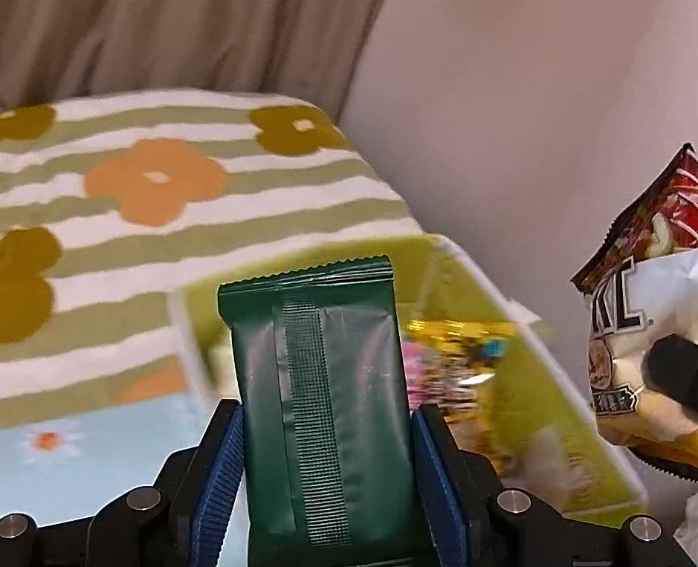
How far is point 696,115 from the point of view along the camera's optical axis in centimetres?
54.0

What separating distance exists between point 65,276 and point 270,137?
613mm

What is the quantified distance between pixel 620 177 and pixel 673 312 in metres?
0.682

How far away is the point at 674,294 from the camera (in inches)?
5.67

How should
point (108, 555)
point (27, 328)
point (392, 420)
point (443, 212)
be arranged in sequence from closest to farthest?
point (108, 555), point (392, 420), point (27, 328), point (443, 212)

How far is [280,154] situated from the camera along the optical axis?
3.369 feet

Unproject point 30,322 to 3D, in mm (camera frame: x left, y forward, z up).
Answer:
(467, 557, -54)

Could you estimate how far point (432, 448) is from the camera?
0.100m

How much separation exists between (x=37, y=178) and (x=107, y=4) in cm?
54.3

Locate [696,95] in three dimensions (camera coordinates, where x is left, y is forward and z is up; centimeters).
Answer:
(-55.5, 53.0, 30.3)

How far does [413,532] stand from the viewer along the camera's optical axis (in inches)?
4.10

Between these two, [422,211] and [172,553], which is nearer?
[172,553]

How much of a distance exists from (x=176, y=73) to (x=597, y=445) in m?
1.295

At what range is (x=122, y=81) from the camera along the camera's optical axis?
1071 mm

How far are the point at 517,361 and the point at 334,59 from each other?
115.9 centimetres

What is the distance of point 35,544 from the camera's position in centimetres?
5.9

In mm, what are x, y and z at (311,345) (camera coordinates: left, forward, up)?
(10, 118, -16)

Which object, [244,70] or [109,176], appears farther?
[244,70]

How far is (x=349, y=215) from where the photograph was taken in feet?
3.022

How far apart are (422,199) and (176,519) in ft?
3.689

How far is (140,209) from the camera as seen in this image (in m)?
0.787

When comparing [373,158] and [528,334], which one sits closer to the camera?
[528,334]

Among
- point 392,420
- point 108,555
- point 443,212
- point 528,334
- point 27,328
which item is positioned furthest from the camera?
point 443,212
